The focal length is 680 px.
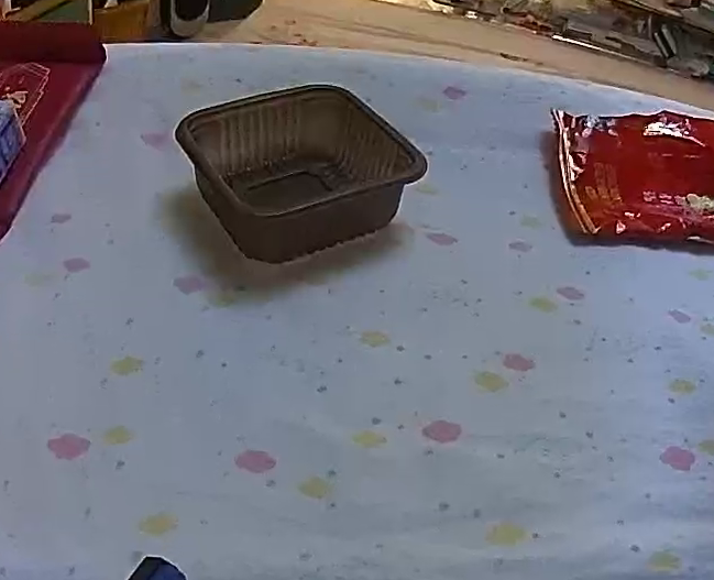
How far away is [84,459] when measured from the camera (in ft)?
0.508

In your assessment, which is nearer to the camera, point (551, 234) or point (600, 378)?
point (600, 378)

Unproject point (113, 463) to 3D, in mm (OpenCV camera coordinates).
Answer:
(-61, 40, 155)

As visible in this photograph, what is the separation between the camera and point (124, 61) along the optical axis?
28.2cm

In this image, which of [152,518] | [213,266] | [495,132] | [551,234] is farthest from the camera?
[495,132]

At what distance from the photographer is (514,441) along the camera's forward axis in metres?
0.169

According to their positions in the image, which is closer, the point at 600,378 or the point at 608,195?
the point at 600,378

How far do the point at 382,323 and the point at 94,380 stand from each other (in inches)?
3.33

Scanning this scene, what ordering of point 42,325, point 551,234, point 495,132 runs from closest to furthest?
point 42,325
point 551,234
point 495,132

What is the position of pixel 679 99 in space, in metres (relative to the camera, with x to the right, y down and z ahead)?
(0.960, -0.615, 1.858)

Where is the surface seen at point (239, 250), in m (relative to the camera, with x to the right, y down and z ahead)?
(-0.038, -0.013, 0.219)

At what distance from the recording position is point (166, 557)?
13.8cm

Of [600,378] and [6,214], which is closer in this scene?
[600,378]

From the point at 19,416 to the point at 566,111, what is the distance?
9.65 inches

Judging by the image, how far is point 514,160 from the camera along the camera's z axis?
0.271m

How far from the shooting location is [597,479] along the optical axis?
0.533ft

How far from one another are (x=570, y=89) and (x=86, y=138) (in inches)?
8.34

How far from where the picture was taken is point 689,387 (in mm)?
191

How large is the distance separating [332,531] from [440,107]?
19.2cm

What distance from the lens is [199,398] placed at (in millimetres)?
172

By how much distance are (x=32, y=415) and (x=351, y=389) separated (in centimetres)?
8.7

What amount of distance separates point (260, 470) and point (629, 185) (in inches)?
7.54

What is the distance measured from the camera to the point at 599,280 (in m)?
0.226
